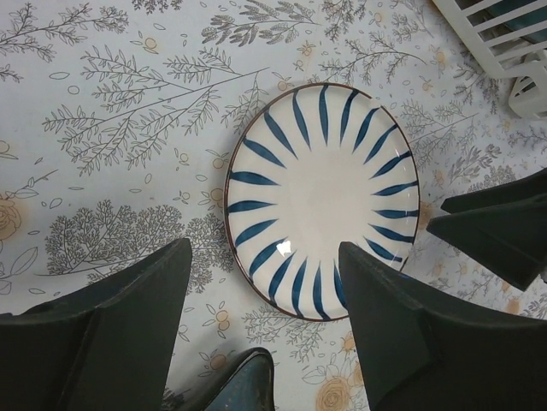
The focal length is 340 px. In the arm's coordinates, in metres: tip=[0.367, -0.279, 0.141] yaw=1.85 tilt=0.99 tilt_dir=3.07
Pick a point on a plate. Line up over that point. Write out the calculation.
Plate: pixel (321, 173)
Spot straight below the gripper: (193, 236)
Error right in the picture ~ 0.110 m
Error up in the picture ~ 0.053 m
Picture right, in the arm's axes = (cos(yaw), sin(yaw)) = (cos(1.85), sin(1.85)) = (-0.276, 0.961)
Picture up, in the arm's axes = (-sin(yaw), cos(yaw)) = (-0.961, -0.276)
Move = error right * picture right + error up * picture up = 0.110 * (-0.276, 0.961) + 0.053 * (-0.961, -0.276) = (-0.081, 0.091) m
Goal = tip + move = (0.367, -0.279) + (-0.081, 0.091) = (0.286, -0.188) m
Length of the move = sqrt((-0.081)**2 + 0.091**2) = 0.122 m
Lined up before the move (within 0.02 m)? 0.122 >= 0.02, so no
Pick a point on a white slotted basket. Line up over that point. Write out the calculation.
White slotted basket: pixel (506, 56)
Spot straight below the gripper: (193, 236)
Error right in the picture ~ 0.314 m
Error up in the picture ~ 0.185 m
Picture right, in the arm's axes = (cos(yaw), sin(yaw)) = (cos(1.85), sin(1.85)) = (-0.276, 0.961)
Picture up, in the arm's axes = (-sin(yaw), cos(yaw)) = (-0.961, -0.276)
Move = error right * picture right + error up * picture up = 0.314 * (-0.276, 0.961) + 0.185 * (-0.961, -0.276) = (-0.264, 0.251) m
Goal = tip + move = (0.367, -0.279) + (-0.264, 0.251) = (0.103, -0.028) m
Length of the move = sqrt((-0.264)**2 + 0.251**2) = 0.364 m
Lined up before the move (within 0.02 m)? 0.364 >= 0.02, so no
